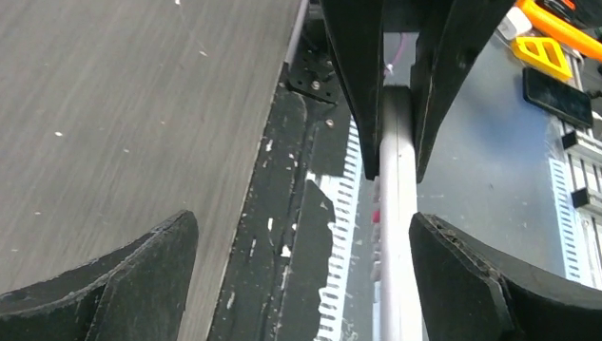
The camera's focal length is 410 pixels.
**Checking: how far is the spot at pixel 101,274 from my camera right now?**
It's 8.8 cm away.

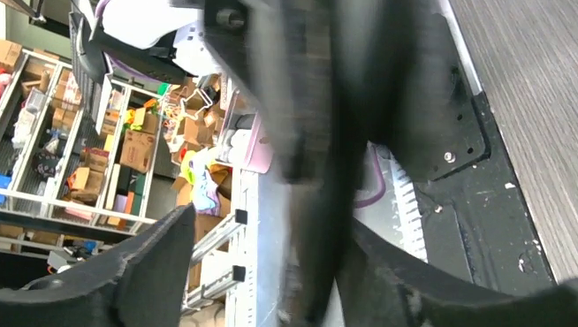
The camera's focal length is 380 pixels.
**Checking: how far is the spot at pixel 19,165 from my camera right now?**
It's 316.6 cm away.

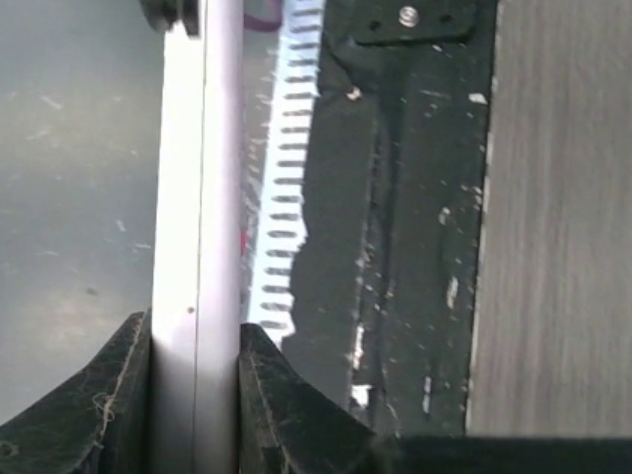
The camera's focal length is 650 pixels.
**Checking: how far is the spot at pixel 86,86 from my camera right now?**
It's 46.4 cm away.

